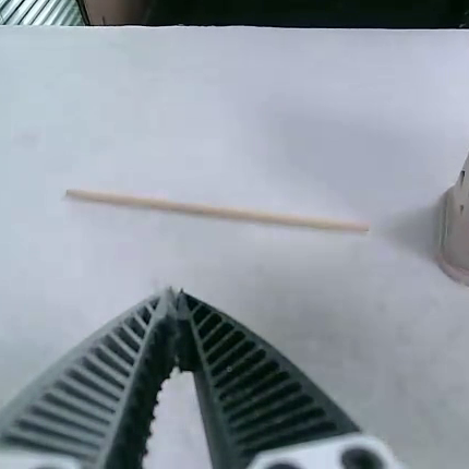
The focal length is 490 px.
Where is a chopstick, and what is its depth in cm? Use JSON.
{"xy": [214, 211], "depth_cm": 30.1}
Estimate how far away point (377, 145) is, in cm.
31.7
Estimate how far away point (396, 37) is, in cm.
38.8
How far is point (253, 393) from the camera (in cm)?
9.4
